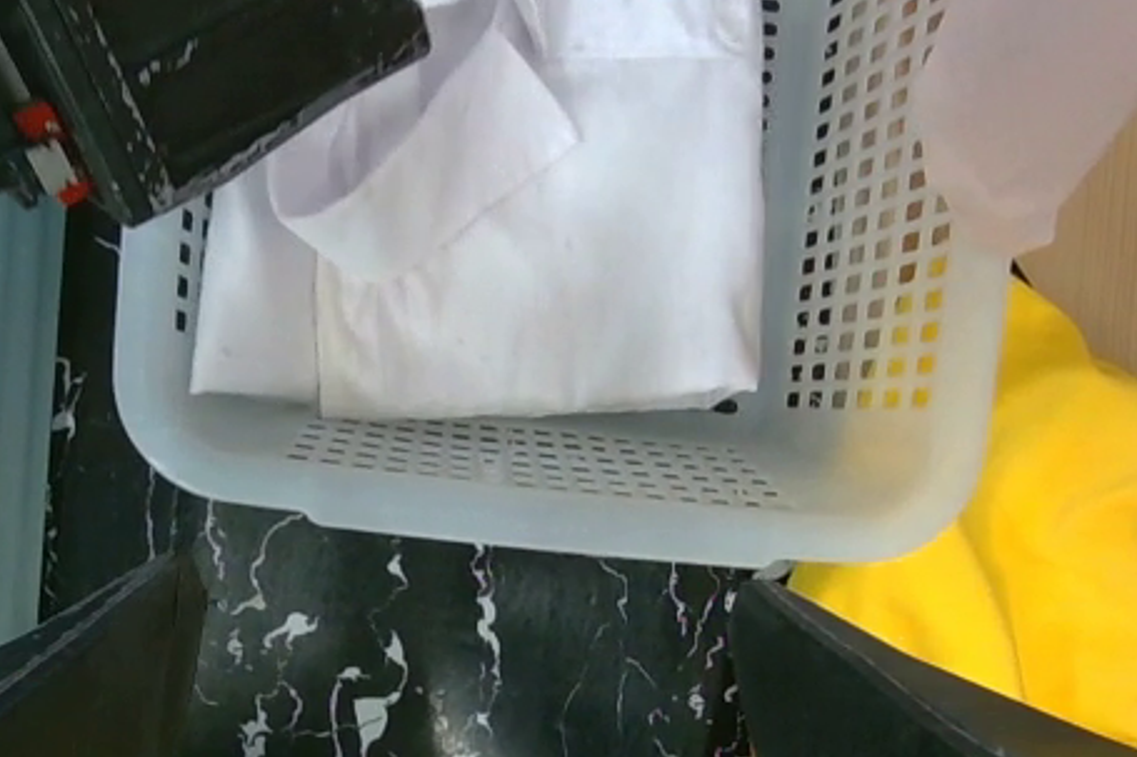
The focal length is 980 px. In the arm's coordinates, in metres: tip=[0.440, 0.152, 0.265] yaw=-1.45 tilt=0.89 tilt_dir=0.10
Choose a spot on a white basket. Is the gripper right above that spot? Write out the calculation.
White basket: pixel (848, 460)
Where the gripper would land: (453, 548)
Error right in the picture ≈ 0.136 m
Error up in the picture ≈ 0.026 m
Picture right, in the arm's axes = (cos(yaw), sin(yaw)) = (cos(-1.45), sin(-1.45)) = (0.121, -0.993)
Picture up, in the arm's axes = (-sin(yaw), cos(yaw)) = (0.993, 0.121)
Move = error right × picture right + error up × picture up = 0.136 × (0.121, -0.993) + 0.026 × (0.993, 0.121) = (0.042, -0.132) m
Target = tip + move = (0.440, 0.152) + (0.042, -0.132) = (0.482, 0.020) m
Distance to move = √(0.042² + (-0.132)²) = 0.139 m
Lined up (within 0.02 m)? 0.139 ≥ 0.02, so no
